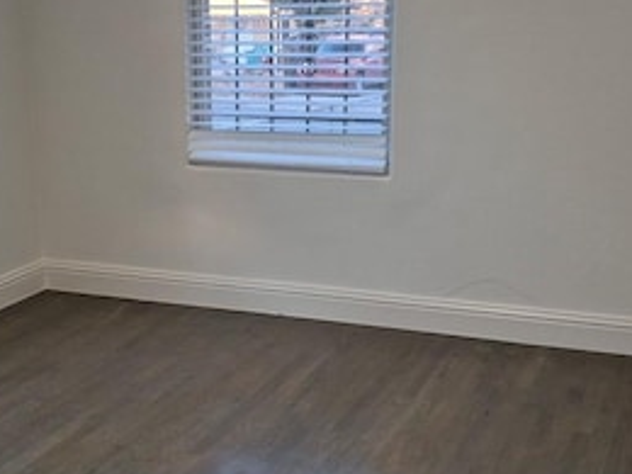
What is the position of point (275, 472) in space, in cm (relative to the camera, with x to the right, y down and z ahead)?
(-12, 71, 307)

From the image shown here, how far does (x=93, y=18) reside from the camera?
15.0ft

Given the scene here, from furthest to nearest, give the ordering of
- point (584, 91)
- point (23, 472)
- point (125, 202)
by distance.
point (125, 202)
point (584, 91)
point (23, 472)

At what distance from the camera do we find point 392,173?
4309 mm

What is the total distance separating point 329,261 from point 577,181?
1.08 metres

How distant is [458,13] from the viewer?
161 inches

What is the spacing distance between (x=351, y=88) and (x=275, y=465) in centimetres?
180

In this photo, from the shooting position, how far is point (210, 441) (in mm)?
3287

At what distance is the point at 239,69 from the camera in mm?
4485

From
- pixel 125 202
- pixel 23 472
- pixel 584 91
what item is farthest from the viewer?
pixel 125 202

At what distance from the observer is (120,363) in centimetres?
398

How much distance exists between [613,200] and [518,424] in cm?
107

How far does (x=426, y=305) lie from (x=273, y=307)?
0.69 m

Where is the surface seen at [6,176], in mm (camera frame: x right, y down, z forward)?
(-1407, -275, 4618)

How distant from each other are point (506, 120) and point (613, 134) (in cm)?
40

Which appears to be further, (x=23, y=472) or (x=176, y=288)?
(x=176, y=288)

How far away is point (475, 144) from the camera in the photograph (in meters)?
4.17

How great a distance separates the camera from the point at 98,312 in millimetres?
4629

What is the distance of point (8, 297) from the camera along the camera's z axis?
4676 mm

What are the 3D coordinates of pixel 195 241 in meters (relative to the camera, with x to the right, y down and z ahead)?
(-0.55, 0.02, 4.69)

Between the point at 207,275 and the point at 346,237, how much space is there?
0.69 meters

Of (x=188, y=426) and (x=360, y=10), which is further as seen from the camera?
(x=360, y=10)

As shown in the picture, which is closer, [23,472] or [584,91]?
[23,472]
